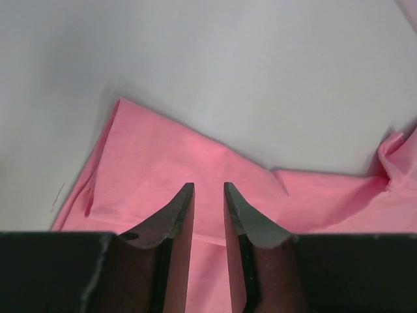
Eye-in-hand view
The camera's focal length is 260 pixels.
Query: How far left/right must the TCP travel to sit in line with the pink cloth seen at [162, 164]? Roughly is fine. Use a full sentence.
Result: The left-right offset of the pink cloth seen at [162, 164] with respect to the end effector is 4cm to the left.
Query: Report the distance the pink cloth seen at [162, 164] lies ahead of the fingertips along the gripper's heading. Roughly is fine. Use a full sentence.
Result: In the pointing direction, the distance still to close between the jaws and the pink cloth seen at [162, 164] is 6cm.
